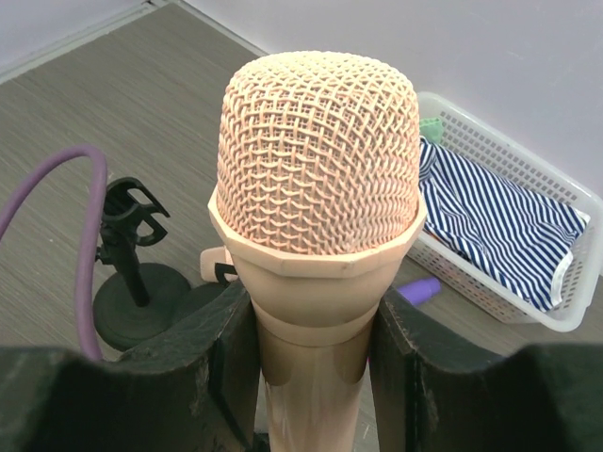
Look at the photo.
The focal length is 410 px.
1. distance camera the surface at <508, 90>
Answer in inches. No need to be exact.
approximately 23 inches
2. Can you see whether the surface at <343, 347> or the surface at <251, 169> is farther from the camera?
the surface at <343, 347>
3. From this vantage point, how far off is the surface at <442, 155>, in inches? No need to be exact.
approximately 25 inches
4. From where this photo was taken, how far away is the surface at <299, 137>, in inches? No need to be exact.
approximately 3 inches
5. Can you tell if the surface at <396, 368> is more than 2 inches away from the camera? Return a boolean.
true
